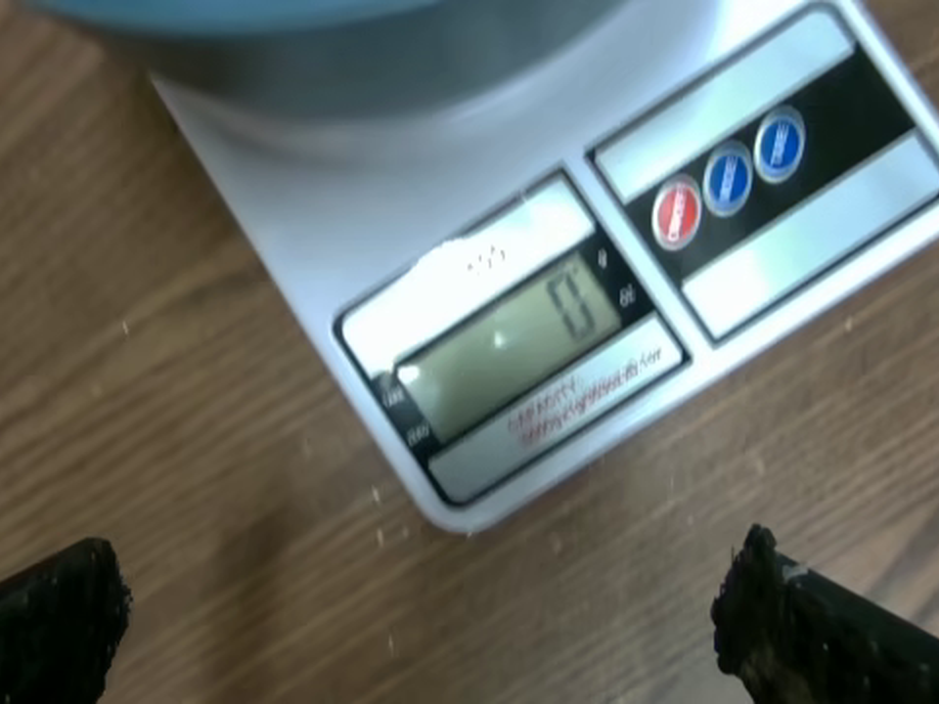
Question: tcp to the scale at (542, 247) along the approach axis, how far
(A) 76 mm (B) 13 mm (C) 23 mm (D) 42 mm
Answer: (A) 76 mm

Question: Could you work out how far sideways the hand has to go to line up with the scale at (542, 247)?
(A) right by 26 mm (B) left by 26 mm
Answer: (A) right by 26 mm

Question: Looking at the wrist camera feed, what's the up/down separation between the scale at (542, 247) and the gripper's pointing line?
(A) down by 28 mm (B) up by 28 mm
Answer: (B) up by 28 mm

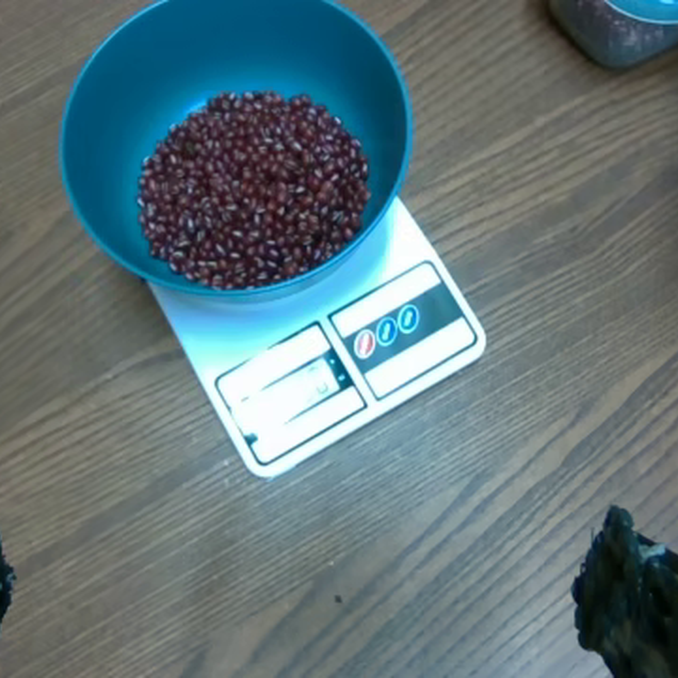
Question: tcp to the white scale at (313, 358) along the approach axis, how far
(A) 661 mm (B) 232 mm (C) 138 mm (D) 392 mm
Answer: (B) 232 mm

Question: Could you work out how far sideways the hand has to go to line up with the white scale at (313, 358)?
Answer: right by 4 mm

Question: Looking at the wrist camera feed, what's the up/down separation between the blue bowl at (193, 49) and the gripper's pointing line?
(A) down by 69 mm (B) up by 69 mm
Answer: (B) up by 69 mm

